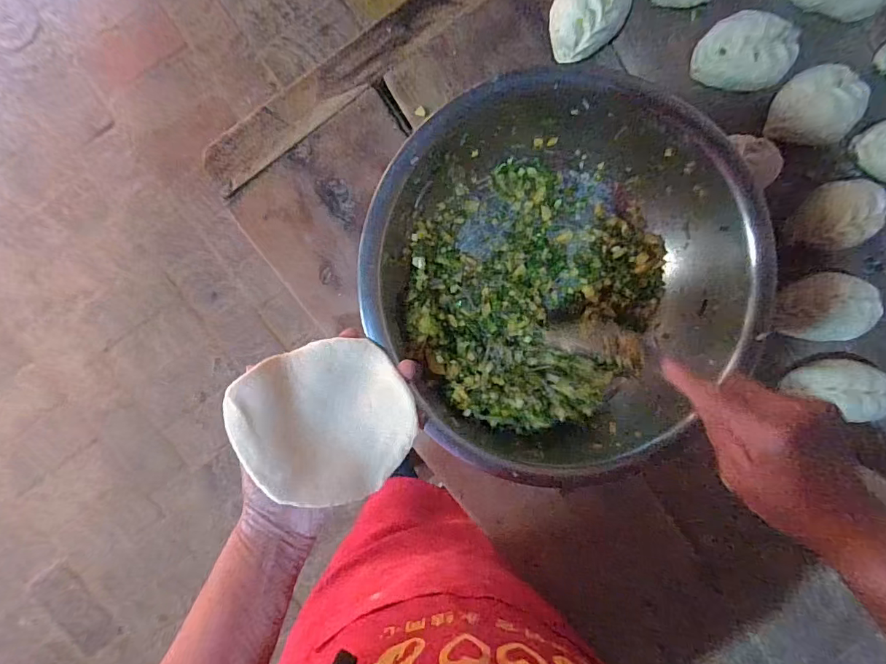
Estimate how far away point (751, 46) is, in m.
0.429
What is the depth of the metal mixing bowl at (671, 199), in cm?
42.8
